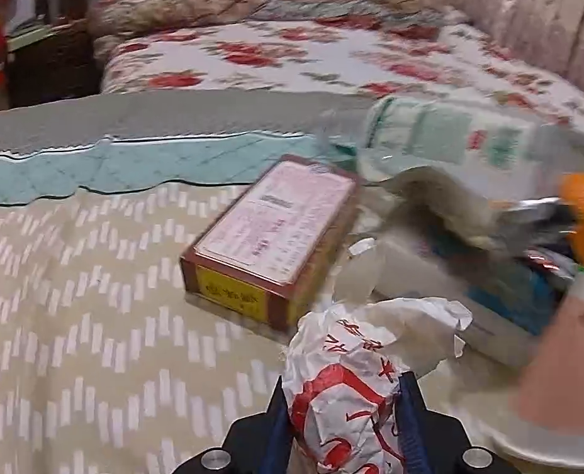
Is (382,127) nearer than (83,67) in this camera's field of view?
Yes

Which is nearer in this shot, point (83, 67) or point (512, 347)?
point (512, 347)

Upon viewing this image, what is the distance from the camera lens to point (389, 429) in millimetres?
96

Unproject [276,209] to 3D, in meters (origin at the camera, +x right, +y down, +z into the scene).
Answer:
(-0.009, -0.016, 0.217)

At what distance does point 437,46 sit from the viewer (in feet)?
4.162

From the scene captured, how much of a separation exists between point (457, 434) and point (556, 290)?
5.71 inches

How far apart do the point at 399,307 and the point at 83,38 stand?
5.968ft

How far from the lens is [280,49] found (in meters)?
0.924

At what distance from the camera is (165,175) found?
279 millimetres

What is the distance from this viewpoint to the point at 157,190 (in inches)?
10.38

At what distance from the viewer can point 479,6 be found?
4.562 ft

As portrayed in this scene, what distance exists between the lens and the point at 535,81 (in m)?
1.066

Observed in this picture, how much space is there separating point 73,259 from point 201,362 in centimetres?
10.7

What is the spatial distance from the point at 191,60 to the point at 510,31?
52.90 inches

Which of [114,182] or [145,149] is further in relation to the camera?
[145,149]

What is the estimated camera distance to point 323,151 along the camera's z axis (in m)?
0.334

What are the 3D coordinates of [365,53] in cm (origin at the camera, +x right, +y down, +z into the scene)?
(18.6, -51.8, 98.0)
